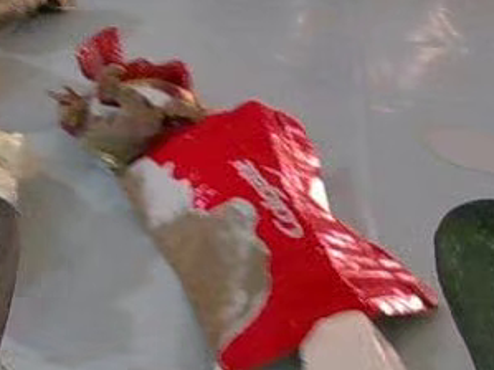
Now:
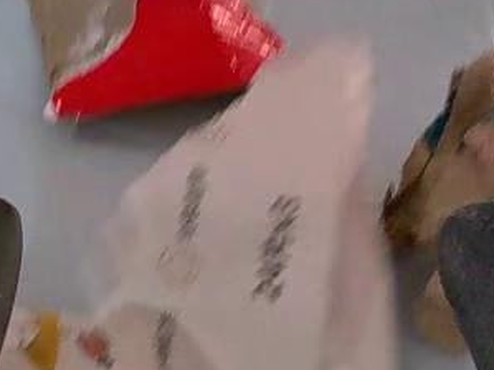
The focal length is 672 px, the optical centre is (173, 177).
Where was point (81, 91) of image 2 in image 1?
[241, 349]
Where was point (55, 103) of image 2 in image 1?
[222, 363]
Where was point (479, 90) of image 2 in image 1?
out of view
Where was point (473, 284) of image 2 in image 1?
on the gripper
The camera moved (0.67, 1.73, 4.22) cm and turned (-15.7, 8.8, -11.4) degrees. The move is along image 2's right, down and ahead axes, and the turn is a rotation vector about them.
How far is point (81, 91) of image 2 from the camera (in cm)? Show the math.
Match in image 1: (241, 349)
Lens distortion: small
Without the rotation = (241, 349) rotated by (15.7, -8.8, 11.4) degrees = (121, 162)
Parallax in y = 162 − 91 = 71 px
Pixels from centre = 162 − 177 = -15 px
Depth = (focal length × move down − pixels from centre × move ahead) ÷ parallax = (672 × 1.73 − (-15) × 4.22) ÷ 71 = (1162.56 − (-63.3)) ÷ 71 = 1225.86 ÷ 71 = 17.3 cm
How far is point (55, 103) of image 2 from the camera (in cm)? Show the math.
Match in image 1: (222, 363)
Lens distortion: small
Without the rotation = (222, 363) rotated by (15.7, -8.8, 11.4) degrees = (100, 171)
Parallax in y = 171 − 103 = 68 px
Pixels from centre = 171 − 177 = -6 px
Depth = (focal length × move down − pixels from centre × move ahead) ÷ parallax = (672 × 1.73 − (-6) × 4.22) ÷ 68 = (1162.56 − (-25.32)) ÷ 68 = 1187.88 ÷ 68 = 17.5 cm
